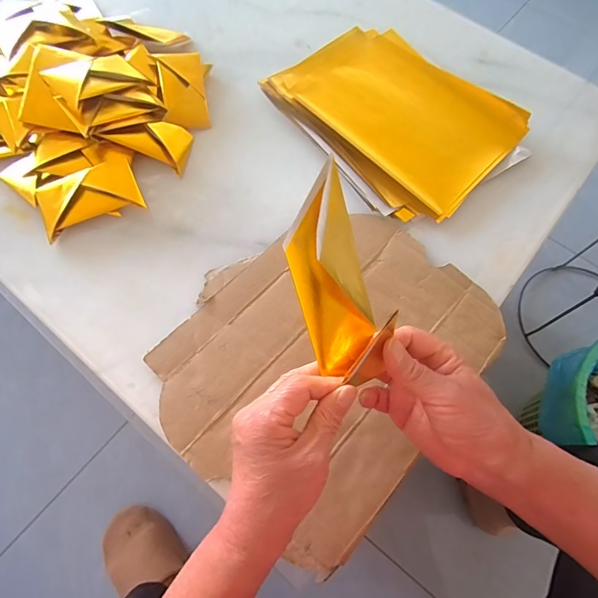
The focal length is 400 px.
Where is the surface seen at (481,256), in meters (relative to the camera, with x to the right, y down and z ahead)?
(0.205, -0.048, 0.454)

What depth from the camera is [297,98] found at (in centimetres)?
50.7

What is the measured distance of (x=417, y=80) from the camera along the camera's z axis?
53.3cm

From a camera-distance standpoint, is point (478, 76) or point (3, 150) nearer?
point (3, 150)

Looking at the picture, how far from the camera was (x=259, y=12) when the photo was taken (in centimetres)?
60.9

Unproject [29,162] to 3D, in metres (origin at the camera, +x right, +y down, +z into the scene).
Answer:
(-0.298, -0.151, 0.446)

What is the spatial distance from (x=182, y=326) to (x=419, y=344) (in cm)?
22.3

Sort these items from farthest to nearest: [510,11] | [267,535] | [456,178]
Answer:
1. [510,11]
2. [456,178]
3. [267,535]

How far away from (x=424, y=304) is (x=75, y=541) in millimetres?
724

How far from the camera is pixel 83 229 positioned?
1.420 feet

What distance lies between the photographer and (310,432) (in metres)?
0.27

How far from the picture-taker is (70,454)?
74.5 centimetres

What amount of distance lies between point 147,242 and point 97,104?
175mm

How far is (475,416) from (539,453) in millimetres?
52

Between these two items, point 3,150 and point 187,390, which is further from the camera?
point 3,150

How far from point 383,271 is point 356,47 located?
348 mm

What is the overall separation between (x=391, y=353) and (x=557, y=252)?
34.33 inches

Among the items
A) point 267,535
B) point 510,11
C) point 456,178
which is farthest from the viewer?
point 510,11

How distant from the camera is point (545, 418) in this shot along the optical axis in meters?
0.63

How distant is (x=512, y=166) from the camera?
0.49 m

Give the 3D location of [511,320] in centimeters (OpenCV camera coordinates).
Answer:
(47.2, 4.7, 89.6)

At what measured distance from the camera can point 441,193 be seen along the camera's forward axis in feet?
1.53

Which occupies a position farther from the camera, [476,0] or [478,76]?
[476,0]
